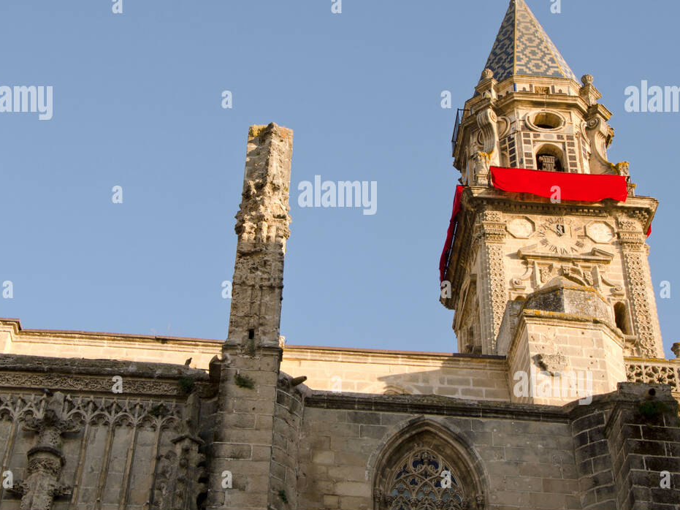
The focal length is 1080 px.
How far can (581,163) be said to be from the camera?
33148 mm

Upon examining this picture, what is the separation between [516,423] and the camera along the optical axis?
13.6 m

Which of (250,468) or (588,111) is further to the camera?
(588,111)

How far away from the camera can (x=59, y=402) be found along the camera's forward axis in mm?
12583

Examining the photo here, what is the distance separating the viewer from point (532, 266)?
29418 millimetres

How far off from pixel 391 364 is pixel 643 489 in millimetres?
11047

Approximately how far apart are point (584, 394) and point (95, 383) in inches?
376

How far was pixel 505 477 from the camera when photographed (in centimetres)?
1314

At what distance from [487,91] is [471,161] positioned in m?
3.10

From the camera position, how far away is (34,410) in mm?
12568

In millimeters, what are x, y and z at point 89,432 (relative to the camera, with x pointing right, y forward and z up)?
(-2876, 12482, -2033)

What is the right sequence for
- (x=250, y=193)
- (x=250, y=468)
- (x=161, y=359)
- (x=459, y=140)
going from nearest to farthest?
(x=250, y=468)
(x=250, y=193)
(x=161, y=359)
(x=459, y=140)

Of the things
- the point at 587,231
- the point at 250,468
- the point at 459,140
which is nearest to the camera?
the point at 250,468

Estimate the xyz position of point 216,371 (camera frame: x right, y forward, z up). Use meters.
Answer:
(-1.45, 12.72, -1.36)

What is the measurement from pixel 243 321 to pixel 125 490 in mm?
2345

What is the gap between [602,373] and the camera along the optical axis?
64.3 ft

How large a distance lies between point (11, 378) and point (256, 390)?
2981mm

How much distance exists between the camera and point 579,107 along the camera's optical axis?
34.9m

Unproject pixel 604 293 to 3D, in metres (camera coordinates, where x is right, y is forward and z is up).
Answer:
(7.06, 28.99, -1.02)

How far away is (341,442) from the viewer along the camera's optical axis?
13.2 m

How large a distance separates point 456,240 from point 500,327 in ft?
23.4

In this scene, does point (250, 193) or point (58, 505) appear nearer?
point (58, 505)

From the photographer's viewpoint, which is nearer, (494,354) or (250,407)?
(250,407)
